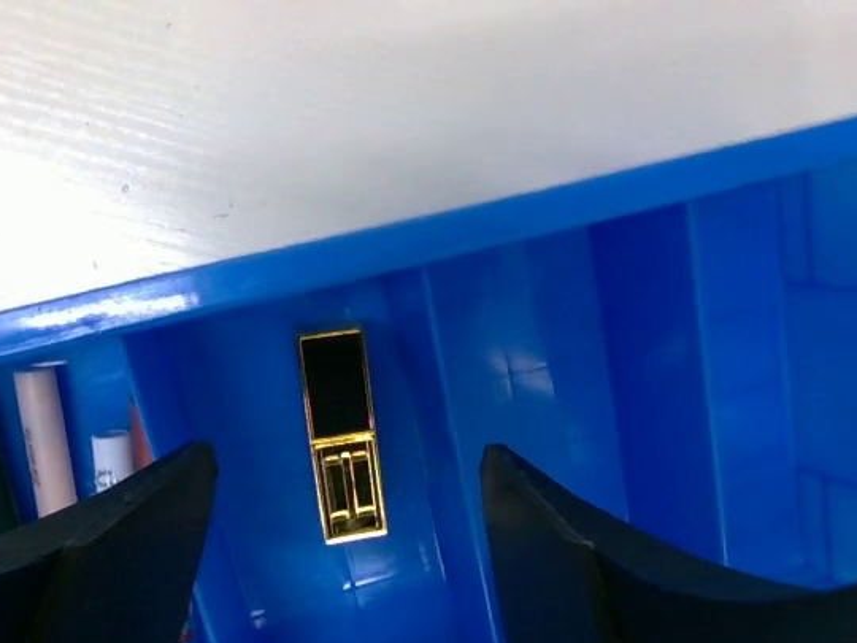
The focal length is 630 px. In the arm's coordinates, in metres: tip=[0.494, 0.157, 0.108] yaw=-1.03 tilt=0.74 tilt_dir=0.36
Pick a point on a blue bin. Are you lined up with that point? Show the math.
Blue bin: pixel (646, 326)
Going straight down, the gripper lands at: (324, 408)
Error right in the image ≈ 0.113 m
Error up in the image ≈ 0.027 m
Image right, in the arm's axes = (cos(yaw), sin(yaw)) = (cos(-1.03), sin(-1.03)) = (0.515, -0.857)
Image up, in the arm's axes = (-sin(yaw), cos(yaw)) = (0.857, 0.515)
Move = error right · image right + error up · image up = 0.113 · (0.515, -0.857) + 0.027 · (0.857, 0.515) = (0.081, -0.083) m
Goal = tip + move = (0.494, 0.157) + (0.081, -0.083) = (0.575, 0.074) m
Distance to move = √(0.081² + (-0.083)²) = 0.116 m
Lined up (within 0.02 m)? 0.116 ≥ 0.02, so no
